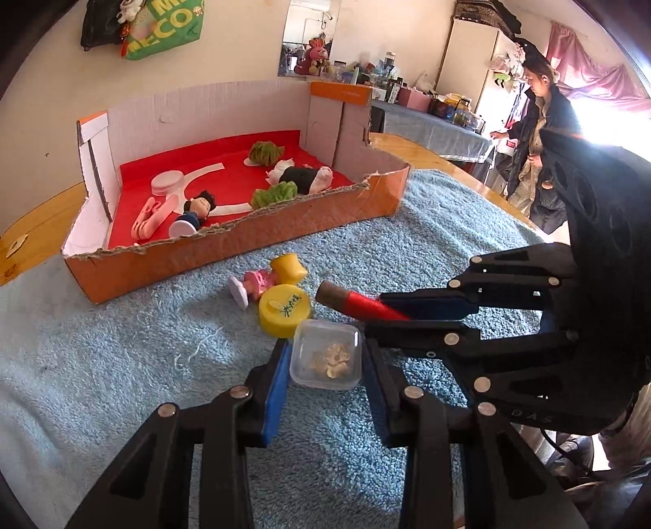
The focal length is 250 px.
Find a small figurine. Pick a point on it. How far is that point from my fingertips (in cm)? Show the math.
Where the fingertips would meet: at (325, 347), depth ≈ 13.1 cm
Small figurine: at (288, 270), depth ≈ 14.6 cm
Ahead = object depth - fingertip depth = 14.6 - 13.1 = 1.5 cm
Right of the fingertips ≈ -2.2 cm
Down from the fingertips ≈ -4.2 cm
Distance = √(ahead² + right² + down²) = √(1.5² + (-2.2)² + (-4.2)²) = 5.0 cm
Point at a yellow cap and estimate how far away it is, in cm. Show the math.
Location: (285, 305)
Edge pixels: (265, 330), (300, 289)
Span in the image = √((300 - 265)² + (330 - 289)²) = 54 px
Real span ≈ 3.0 cm
Distance = focal length · real span / span in the image = 250 · 3.0 / 54 = 13.9 cm
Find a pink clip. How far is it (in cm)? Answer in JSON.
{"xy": [152, 215], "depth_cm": 16.0}
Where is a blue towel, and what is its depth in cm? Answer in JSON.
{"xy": [320, 463], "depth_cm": 9.0}
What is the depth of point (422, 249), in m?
0.207
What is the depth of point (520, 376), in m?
0.071
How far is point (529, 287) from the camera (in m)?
0.101
